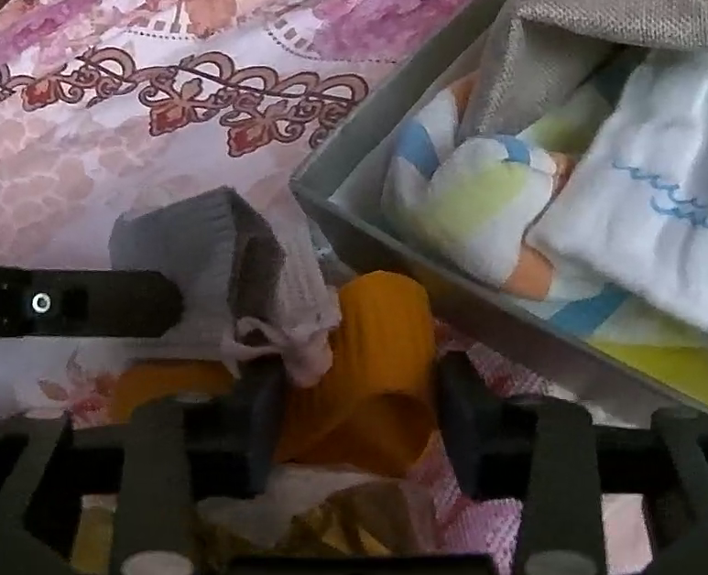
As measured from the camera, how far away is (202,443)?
0.095 m

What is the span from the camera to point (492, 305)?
163mm

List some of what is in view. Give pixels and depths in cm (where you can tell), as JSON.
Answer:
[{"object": "bunched orange sock", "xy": [368, 370], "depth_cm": 13.1}, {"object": "grey sock", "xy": [221, 251]}, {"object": "grey-rimmed box", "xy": [331, 194]}]

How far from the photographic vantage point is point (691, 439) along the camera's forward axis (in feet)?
0.272

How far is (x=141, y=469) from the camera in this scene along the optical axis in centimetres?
8.1

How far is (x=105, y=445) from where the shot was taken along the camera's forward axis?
91mm

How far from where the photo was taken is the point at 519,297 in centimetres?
16.1

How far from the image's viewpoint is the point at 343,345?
5.38 inches

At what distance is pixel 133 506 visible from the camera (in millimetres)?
72
